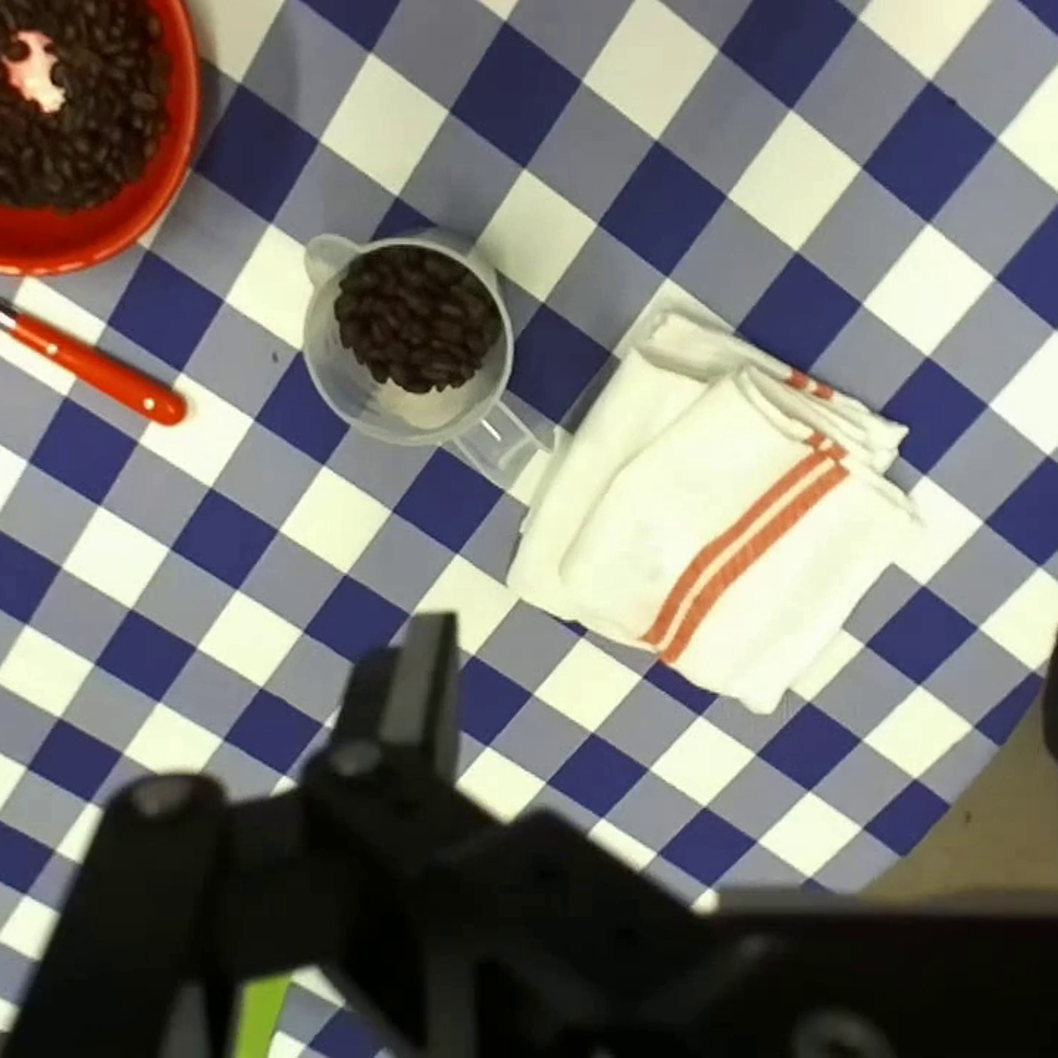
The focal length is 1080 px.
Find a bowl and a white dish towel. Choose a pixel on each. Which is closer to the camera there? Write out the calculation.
Bowl: at (6, 240), depth ~ 45.3 cm
White dish towel: at (717, 523), depth ~ 52.3 cm
Comparison: 45.3 < 52.3
Closer: bowl
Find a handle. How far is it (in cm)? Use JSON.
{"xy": [91, 365], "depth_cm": 50.8}
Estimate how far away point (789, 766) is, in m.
0.61
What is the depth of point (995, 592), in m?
0.56
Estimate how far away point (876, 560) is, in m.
0.54
